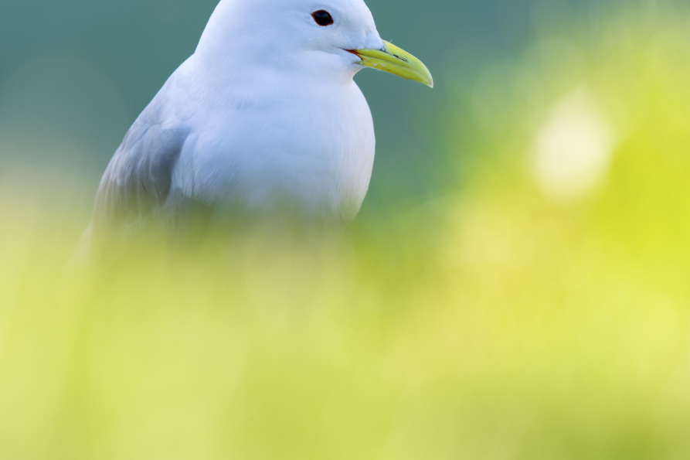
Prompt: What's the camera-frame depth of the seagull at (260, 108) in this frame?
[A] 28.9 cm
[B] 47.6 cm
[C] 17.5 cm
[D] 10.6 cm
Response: B

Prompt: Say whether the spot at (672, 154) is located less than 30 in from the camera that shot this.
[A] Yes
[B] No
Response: A

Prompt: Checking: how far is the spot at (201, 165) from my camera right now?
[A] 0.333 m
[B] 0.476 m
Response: B

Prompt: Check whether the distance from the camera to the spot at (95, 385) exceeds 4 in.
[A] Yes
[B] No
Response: A

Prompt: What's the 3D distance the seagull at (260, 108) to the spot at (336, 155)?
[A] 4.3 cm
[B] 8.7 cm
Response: A

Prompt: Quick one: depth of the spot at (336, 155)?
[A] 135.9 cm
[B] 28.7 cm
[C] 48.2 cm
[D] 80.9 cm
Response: C

